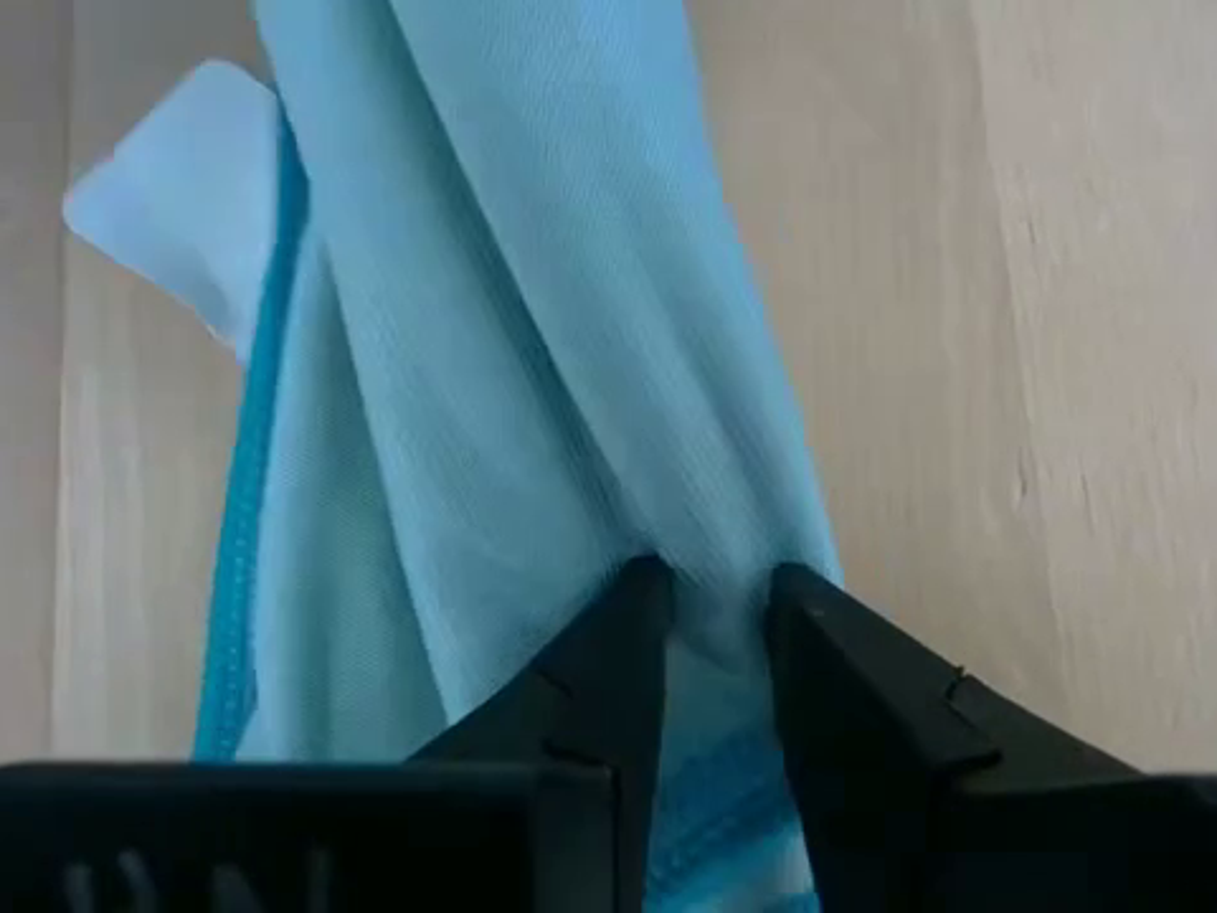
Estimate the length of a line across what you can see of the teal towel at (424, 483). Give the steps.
Real size ≈ 7.8 cm
Endpoints: (222, 533), (791, 394)
Size in the image = √((791 - 222)² + (533 - 394)²) = 586 px
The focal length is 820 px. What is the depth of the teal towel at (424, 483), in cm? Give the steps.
Depth = focal length × real size / size in the image = 820 × 7.8 / 586 = 10.9 cm
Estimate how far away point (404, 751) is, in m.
0.11
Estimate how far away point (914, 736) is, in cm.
6.2
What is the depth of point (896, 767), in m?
0.06
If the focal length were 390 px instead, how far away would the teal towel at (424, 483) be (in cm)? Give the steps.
Depth = focal length × real size / size in the image = 390 × 7.8 / 586 = 5.2 cm
